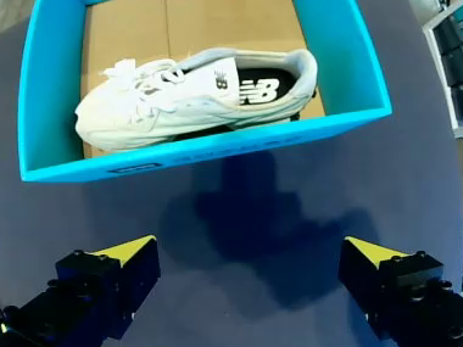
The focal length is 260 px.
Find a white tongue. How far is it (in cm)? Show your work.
Pixel: (216, 79)
Opposite edges: (184, 81), (238, 81)
Span in the image = 238 − 184 = 54 px
Real span ≈ 5.4 cm
Distance = focal length × real span ÷ span in the image = 260 × 5.4 ÷ 54 = 26.0 cm
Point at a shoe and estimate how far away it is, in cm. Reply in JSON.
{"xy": [156, 101], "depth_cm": 23.8}
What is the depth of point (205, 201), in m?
0.330
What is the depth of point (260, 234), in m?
0.336
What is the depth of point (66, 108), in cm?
27.2
